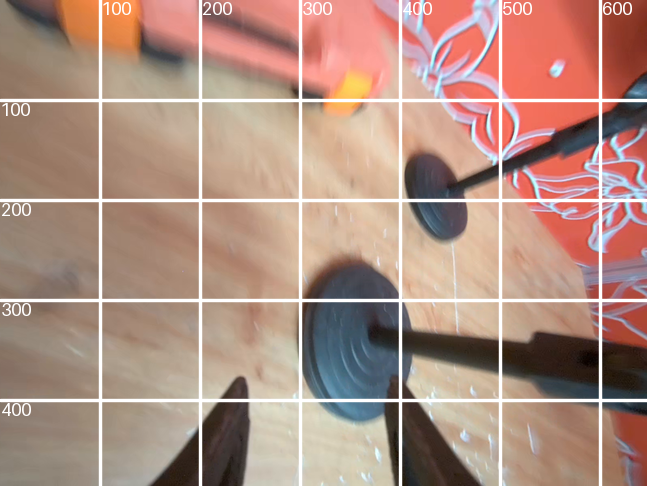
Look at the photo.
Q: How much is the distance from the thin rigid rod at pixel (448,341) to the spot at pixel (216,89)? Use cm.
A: 24.3 cm
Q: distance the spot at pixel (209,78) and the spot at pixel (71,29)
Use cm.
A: 8.9 cm
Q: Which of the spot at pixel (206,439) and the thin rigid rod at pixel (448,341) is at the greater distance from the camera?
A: the thin rigid rod at pixel (448,341)
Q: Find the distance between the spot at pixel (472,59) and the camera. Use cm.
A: 43.0 cm
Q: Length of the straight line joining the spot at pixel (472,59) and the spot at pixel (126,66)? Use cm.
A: 47.4 cm
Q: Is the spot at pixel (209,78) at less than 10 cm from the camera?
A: no
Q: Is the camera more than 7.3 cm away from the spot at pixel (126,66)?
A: yes
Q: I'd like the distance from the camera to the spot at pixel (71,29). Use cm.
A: 14.2 cm
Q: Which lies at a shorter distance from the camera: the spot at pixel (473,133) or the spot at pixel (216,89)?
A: the spot at pixel (216,89)
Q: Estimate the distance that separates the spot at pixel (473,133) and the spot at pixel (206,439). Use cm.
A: 60.7 cm
